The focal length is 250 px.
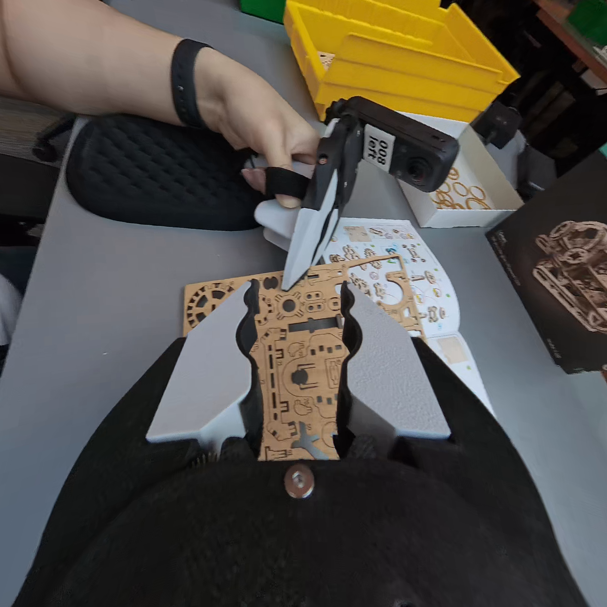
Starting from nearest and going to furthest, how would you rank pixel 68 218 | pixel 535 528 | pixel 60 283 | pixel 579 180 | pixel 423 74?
pixel 535 528 < pixel 60 283 < pixel 68 218 < pixel 579 180 < pixel 423 74

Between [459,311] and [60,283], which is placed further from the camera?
[459,311]

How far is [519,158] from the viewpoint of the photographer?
486 millimetres

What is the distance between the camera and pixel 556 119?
5.564 feet

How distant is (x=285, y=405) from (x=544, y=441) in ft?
0.89

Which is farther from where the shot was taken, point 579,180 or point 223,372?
point 579,180

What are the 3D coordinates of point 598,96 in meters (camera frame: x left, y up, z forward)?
(-1.522, 1.067, 1.314)

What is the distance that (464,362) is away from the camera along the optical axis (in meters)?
0.26

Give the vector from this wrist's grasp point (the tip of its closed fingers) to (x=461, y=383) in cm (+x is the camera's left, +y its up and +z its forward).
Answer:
(-4.8, -3.7, -7.8)

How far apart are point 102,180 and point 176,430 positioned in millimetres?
251

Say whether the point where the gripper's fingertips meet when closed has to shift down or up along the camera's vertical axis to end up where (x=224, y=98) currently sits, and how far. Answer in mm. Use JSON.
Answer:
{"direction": "up", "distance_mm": 159}

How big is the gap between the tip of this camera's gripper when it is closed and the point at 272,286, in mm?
63

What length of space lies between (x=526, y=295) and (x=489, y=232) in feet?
0.32

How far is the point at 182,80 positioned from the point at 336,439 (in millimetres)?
307

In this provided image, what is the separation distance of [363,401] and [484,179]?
1.604 feet

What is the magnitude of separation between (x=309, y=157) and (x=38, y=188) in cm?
35.8

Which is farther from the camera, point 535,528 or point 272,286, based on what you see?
point 272,286

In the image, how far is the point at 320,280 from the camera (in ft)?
0.68

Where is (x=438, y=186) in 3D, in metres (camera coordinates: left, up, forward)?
(-0.119, 0.103, 0.223)

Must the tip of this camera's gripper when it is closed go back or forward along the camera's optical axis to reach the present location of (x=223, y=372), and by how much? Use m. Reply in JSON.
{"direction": "back", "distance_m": 0.075}

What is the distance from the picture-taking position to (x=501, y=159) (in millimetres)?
471

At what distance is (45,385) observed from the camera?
169 mm

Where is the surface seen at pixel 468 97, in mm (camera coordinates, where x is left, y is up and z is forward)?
(-246, 308, 380)

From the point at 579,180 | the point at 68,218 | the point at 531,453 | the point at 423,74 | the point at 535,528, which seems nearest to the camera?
the point at 535,528

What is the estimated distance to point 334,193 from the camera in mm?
215

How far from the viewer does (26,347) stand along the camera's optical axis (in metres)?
0.17

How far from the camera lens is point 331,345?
187 millimetres
